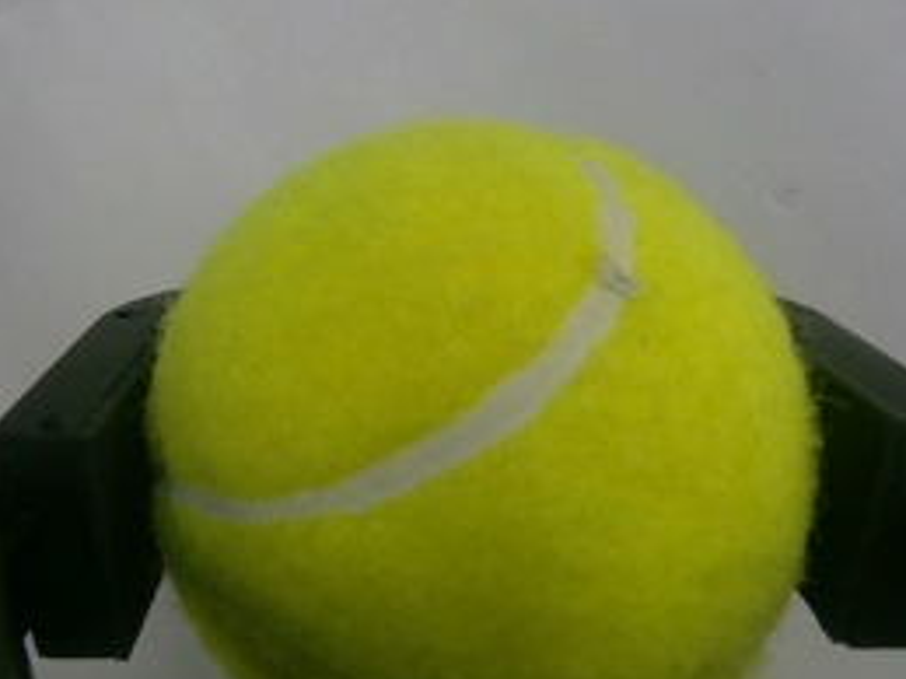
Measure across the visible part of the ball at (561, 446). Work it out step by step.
Real span ≈ 6.6 cm
Edges: (152, 446), (813, 446)
Span in pixels = 813 − 152 = 661 px
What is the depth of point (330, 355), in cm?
6.7
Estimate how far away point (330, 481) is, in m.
0.064
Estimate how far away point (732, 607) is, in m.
0.065
